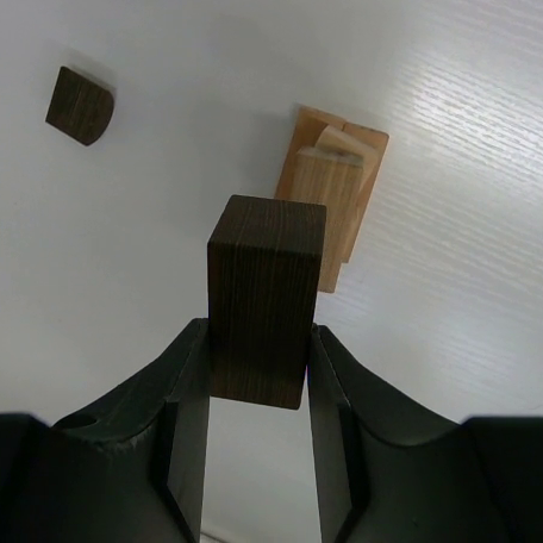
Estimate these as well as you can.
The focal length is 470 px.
[request] To bring the quarter-round block @ 81,105 to the dark brown wood block @ 261,294, is the motion to the right or to the left in the image?
[reply] Right.
[request] From the viewpoint of the camera, is the tower to the right or left of the quarter-round block @ 81,105?
[reply] Right.
[request] Depth relative to the camera, the dark brown wood block @ 261,294 vs the tower: closer or farther?
[reply] Closer.
[request] Toward the dark brown wood block @ 261,294: does the quarter-round block @ 81,105 go closer to the camera or farther from the camera?
[reply] Closer.
[request] Considering the gripper fingers open to 5.6 cm, is the dark brown wood block @ 261,294 too wide to fit between them?
[reply] No.
[request] Assuming the dark brown wood block @ 261,294 stays put, should the tower be carried down or up in the picture to reach it?
[reply] Down.
